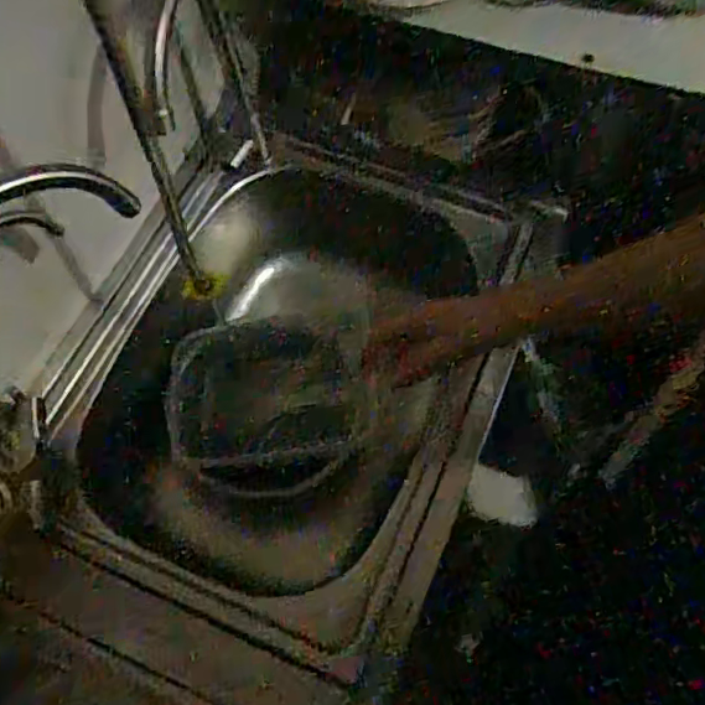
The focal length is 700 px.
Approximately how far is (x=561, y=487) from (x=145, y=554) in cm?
37.2

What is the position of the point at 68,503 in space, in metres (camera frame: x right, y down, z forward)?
(-0.241, 0.128, 0.594)

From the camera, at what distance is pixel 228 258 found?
0.848 meters

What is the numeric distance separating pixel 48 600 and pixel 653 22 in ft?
2.358

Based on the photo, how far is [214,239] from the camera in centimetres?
81.7

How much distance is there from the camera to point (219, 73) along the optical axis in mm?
751

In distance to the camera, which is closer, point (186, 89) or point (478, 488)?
point (478, 488)

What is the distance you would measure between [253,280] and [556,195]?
1.222 feet

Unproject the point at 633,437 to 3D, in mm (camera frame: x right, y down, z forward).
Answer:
(250, 76, 628)

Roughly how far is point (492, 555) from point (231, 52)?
22.35 inches

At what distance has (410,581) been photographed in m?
0.613

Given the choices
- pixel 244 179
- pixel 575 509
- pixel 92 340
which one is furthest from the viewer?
pixel 244 179

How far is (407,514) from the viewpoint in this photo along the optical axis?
645 mm

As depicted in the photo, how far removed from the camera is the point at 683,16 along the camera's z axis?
63.7 centimetres

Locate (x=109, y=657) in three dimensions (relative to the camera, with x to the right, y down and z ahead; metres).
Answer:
(-0.187, 0.235, 0.541)

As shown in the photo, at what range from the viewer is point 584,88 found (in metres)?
0.644

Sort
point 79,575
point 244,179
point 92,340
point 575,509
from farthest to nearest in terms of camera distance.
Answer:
point 244,179
point 92,340
point 575,509
point 79,575

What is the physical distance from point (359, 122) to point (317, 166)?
0.226ft

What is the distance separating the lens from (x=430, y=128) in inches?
28.99

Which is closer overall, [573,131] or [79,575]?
[79,575]

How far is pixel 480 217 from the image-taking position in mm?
758

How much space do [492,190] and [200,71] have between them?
335 mm

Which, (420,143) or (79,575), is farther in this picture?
(420,143)
